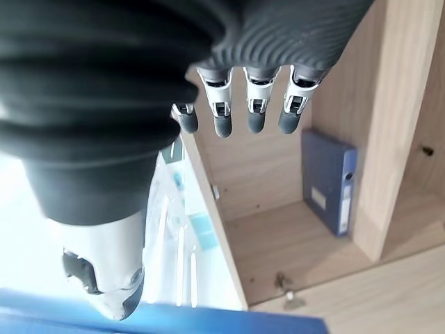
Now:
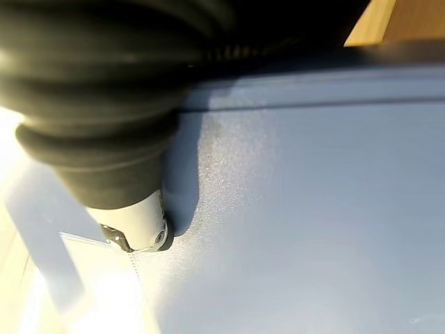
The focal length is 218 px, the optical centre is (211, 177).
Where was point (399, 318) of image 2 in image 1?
out of view
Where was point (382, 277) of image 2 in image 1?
out of view
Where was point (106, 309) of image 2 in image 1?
out of view
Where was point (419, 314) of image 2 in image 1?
out of view
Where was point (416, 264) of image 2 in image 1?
out of view
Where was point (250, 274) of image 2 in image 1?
out of view
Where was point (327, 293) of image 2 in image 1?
out of view
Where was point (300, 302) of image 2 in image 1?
out of view
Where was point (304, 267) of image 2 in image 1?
out of view
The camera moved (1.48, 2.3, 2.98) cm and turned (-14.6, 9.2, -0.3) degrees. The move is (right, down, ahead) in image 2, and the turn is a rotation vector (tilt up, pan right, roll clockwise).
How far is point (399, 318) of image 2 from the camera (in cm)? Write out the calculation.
Match in image 1: out of view, so can't triangulate
Depth by eye: about 8.3 cm
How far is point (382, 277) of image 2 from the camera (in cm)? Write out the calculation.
Match in image 1: out of view, so can't triangulate
Depth by eye: about 7.7 cm
